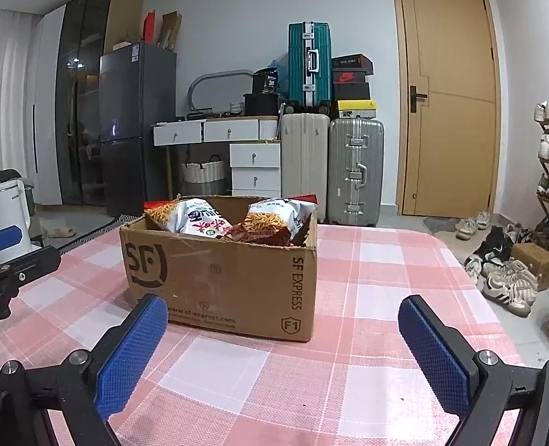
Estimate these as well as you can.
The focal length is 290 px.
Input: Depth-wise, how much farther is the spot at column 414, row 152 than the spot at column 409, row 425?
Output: 6.9 feet
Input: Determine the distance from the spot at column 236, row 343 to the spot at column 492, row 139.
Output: 9.5 feet
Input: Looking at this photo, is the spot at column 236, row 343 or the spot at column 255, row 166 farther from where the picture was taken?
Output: the spot at column 255, row 166
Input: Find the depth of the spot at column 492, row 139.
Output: 6.7 feet
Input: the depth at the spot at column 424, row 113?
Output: 7.0 feet
